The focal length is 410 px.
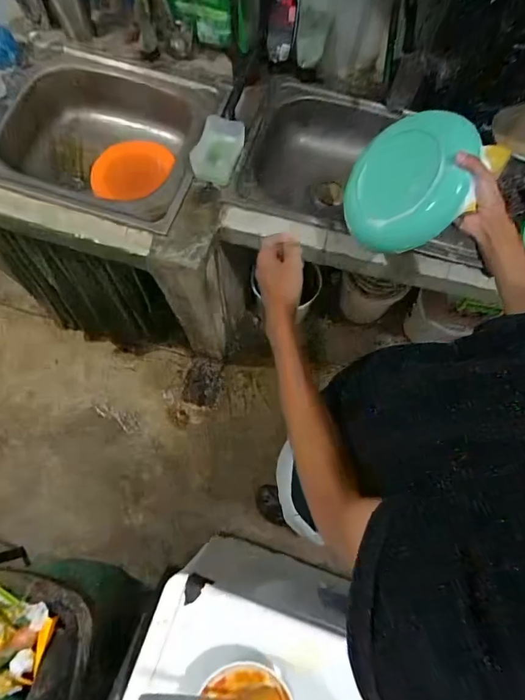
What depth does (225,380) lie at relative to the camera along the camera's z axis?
150.0cm

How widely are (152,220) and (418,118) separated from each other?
54.1 centimetres

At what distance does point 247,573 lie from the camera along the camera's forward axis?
1.096 meters

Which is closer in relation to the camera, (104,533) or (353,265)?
(353,265)

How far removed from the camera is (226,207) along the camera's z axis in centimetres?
88.4

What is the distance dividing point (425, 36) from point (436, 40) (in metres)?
0.025

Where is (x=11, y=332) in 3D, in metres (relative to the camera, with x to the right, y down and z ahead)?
(-0.955, -0.066, 1.560)

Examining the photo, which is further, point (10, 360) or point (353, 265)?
point (10, 360)

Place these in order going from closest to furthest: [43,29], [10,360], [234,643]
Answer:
[234,643]
[43,29]
[10,360]

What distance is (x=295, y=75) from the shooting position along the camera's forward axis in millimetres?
977

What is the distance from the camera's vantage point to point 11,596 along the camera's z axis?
2.796ft

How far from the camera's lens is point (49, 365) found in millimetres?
1602

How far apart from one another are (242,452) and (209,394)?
0.783 ft

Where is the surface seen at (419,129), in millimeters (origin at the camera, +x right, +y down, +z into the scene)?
(255, -358, 667)

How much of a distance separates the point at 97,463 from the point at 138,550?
0.344m

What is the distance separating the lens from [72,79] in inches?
39.85

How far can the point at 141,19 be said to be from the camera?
0.934 m

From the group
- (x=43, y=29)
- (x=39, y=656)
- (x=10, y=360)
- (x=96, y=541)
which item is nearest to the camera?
(x=39, y=656)

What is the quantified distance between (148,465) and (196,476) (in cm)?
17.3

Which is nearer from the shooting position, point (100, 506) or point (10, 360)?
point (100, 506)

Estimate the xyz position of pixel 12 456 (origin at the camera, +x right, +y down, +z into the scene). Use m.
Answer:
(-0.926, 0.395, 1.520)

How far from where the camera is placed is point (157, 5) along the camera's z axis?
0.903 m

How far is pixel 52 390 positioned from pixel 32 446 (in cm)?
21.8
